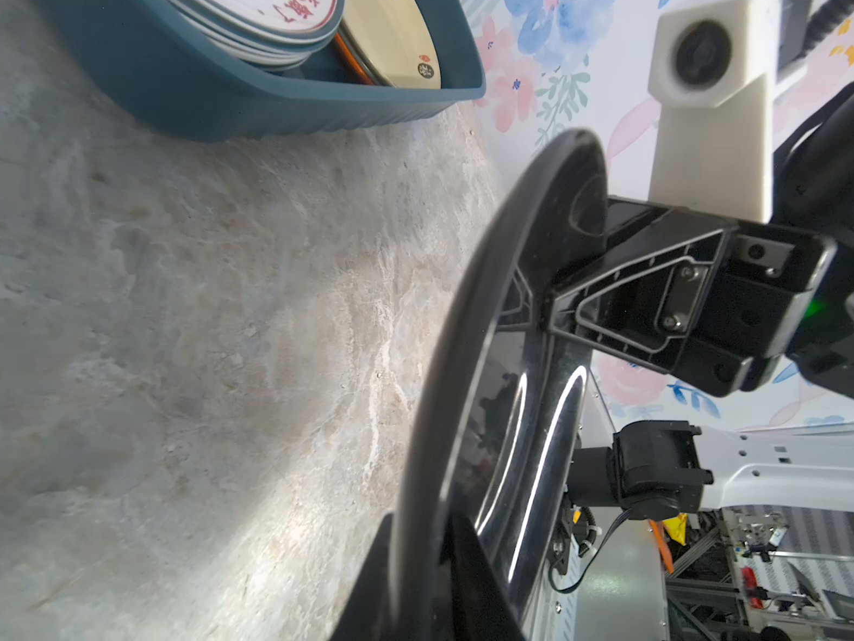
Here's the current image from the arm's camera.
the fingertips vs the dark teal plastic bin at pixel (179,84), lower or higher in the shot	lower
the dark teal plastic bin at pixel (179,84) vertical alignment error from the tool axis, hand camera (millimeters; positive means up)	+100
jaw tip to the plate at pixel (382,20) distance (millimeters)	398
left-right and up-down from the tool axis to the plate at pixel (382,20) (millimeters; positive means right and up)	(-45, +168)
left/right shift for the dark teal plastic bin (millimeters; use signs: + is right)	-95
